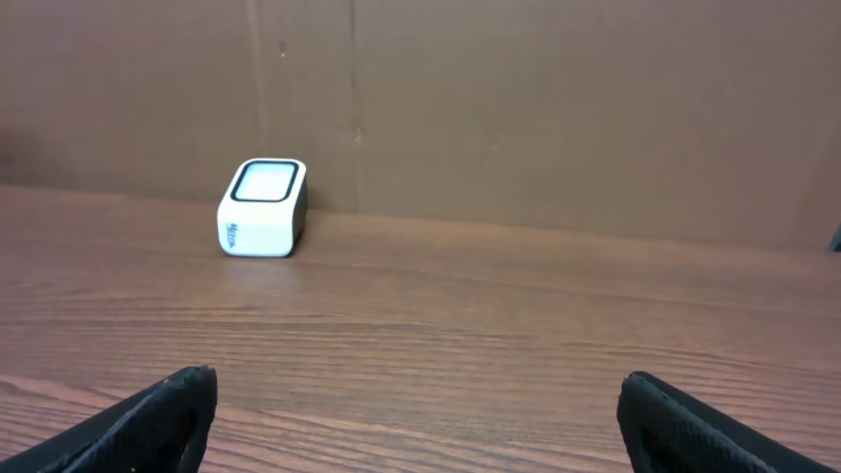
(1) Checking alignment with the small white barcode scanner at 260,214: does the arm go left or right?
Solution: left
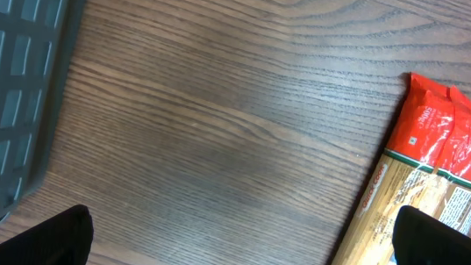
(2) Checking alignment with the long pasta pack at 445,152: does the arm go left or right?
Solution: right
